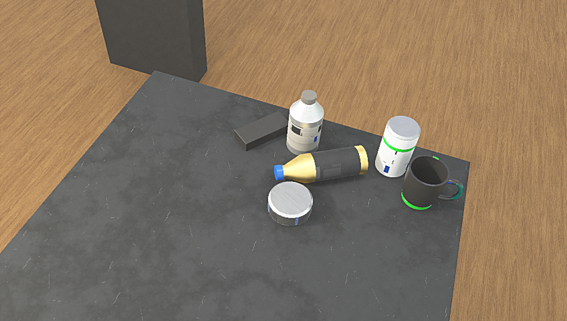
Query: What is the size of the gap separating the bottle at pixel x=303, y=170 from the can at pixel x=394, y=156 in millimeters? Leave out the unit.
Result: 33
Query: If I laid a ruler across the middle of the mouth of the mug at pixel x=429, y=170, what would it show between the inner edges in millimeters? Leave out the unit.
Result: 70
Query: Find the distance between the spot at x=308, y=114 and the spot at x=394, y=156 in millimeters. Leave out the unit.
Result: 189
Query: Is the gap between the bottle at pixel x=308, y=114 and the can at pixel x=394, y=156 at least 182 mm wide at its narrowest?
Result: no
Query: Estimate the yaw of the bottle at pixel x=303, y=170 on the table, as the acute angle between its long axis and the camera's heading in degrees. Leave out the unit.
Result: 72
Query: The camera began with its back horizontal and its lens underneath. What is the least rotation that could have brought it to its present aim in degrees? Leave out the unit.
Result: 41
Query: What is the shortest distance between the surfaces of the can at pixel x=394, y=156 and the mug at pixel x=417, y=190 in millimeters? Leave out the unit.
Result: 20
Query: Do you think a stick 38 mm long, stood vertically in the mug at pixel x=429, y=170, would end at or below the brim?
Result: yes
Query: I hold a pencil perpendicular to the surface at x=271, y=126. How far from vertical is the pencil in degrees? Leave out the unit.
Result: 0
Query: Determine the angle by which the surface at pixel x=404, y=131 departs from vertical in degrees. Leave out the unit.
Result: 90
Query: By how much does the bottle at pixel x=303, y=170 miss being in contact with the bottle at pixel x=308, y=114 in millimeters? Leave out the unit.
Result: 27
